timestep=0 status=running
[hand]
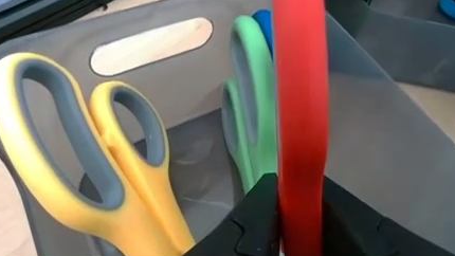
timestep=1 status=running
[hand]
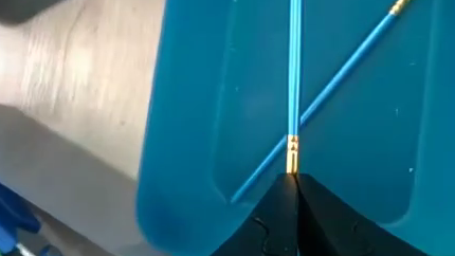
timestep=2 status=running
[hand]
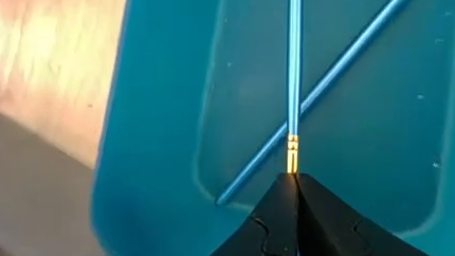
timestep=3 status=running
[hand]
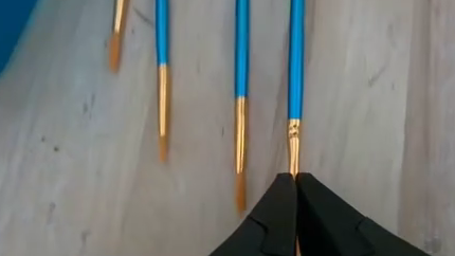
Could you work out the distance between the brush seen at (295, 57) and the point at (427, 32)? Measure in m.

0.052 m

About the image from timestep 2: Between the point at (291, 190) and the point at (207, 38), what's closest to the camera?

the point at (291, 190)

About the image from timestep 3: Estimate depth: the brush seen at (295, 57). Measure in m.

0.127 m

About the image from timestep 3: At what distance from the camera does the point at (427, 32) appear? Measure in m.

0.124 m

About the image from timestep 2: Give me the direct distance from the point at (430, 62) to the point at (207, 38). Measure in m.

0.101 m

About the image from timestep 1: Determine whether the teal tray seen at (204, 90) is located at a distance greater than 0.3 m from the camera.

no

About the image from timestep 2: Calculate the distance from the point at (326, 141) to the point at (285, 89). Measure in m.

0.030 m

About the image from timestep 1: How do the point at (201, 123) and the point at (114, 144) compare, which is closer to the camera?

the point at (201, 123)

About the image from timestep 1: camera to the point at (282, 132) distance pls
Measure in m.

0.187 m

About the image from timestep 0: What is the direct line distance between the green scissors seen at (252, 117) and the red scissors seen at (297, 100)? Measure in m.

0.075 m

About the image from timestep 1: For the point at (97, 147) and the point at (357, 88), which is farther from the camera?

the point at (97, 147)

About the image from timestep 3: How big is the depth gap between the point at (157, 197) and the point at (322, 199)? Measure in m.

0.041 m

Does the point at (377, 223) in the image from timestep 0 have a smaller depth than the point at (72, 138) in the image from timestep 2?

yes

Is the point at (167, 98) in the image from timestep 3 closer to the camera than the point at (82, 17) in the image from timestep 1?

yes

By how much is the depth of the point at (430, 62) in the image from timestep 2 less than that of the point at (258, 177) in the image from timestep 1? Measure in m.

0.047 m

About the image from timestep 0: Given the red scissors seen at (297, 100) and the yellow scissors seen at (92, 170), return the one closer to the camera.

the red scissors

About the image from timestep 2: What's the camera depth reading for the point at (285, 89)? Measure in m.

0.153 m

